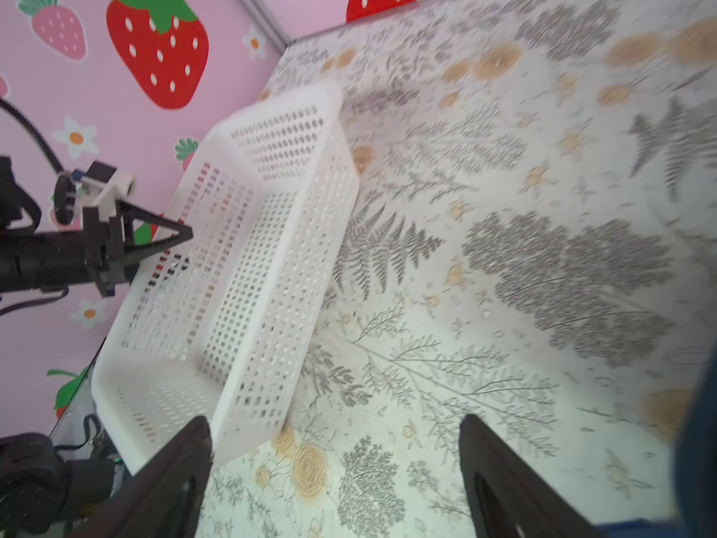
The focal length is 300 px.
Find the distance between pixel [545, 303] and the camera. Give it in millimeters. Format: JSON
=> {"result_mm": 219}
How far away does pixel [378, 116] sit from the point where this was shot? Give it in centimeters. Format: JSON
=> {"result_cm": 38.5}
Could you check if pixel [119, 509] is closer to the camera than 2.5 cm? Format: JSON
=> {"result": false}
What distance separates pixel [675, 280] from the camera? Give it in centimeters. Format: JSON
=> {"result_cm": 19.0}
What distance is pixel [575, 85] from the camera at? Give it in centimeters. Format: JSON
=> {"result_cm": 26.4}
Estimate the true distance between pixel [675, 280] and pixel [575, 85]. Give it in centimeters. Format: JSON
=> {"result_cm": 16.7}
